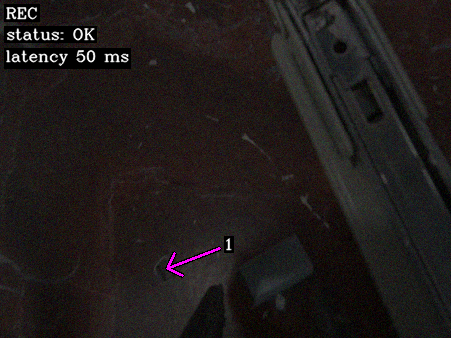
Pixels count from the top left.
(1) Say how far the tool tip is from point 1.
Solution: 1.5 inches.
